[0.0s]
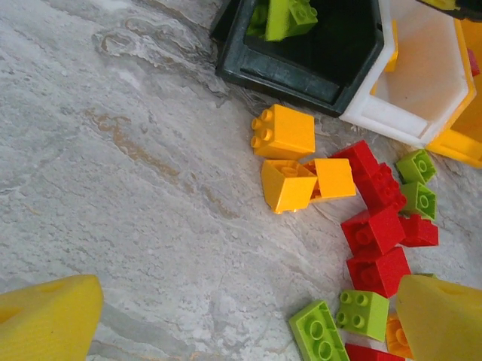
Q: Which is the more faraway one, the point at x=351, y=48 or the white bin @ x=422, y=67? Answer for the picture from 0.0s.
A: the white bin @ x=422, y=67
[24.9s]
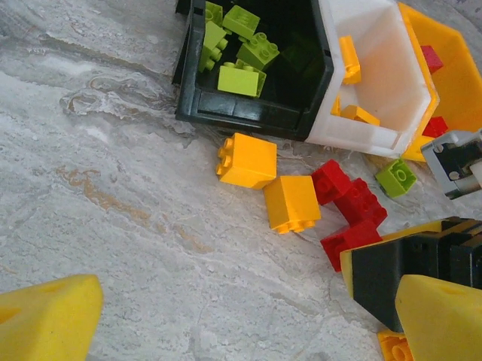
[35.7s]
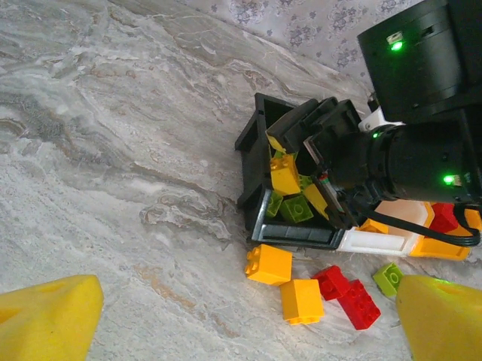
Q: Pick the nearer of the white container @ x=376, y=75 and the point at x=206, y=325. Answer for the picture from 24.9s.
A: the point at x=206, y=325
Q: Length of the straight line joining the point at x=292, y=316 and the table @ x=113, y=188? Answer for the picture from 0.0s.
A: around 0.159 meters
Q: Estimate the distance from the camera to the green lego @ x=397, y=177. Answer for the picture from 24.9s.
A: around 0.318 meters
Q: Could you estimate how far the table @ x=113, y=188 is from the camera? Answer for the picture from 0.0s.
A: around 0.186 meters
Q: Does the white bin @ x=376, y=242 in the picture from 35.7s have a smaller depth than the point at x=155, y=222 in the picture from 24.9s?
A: nope
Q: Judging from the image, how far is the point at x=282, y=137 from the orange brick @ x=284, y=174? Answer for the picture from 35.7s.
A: around 0.051 meters
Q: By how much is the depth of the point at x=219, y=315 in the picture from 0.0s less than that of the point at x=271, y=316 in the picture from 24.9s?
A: 0.031 meters
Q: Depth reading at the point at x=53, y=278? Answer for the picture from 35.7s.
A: around 0.259 meters
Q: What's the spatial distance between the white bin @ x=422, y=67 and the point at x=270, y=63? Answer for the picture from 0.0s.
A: around 0.206 meters
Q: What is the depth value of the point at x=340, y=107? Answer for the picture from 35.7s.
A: around 0.260 meters
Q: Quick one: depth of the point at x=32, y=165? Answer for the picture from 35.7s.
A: around 0.299 meters
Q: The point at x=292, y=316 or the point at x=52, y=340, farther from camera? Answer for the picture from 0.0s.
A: the point at x=292, y=316
